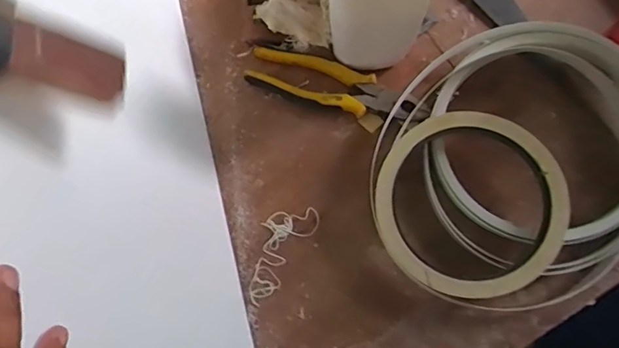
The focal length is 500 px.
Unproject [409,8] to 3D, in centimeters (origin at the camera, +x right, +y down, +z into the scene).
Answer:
(9.5, -15.7, 47.5)

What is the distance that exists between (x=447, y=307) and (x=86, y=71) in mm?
404

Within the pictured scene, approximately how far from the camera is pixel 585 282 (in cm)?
51.0

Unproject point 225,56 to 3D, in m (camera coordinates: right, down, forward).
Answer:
(-0.102, -0.142, 0.606)

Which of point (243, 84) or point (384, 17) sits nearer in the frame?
point (384, 17)

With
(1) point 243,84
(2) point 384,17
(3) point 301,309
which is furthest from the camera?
(1) point 243,84

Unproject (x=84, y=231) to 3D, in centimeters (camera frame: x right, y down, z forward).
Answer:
(-23.3, 5.9, 51.7)

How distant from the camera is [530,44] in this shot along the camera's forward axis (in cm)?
55.2

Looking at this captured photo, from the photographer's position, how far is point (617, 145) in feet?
1.776

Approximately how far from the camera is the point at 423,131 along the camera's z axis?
0.520 meters

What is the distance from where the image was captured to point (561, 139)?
0.558 meters

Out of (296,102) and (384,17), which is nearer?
(384,17)

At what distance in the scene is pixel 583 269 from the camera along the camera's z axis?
1.674 feet

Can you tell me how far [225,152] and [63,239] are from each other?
192mm

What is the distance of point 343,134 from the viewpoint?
57.0cm

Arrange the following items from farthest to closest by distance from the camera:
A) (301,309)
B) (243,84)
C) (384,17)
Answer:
(243,84), (301,309), (384,17)

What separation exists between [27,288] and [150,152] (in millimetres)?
179

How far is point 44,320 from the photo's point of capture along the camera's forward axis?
0.491 metres

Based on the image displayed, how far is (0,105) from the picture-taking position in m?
0.281

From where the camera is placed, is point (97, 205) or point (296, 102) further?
point (296, 102)

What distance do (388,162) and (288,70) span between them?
0.564 feet

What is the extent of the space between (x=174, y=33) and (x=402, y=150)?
293 mm

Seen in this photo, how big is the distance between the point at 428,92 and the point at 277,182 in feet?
0.643
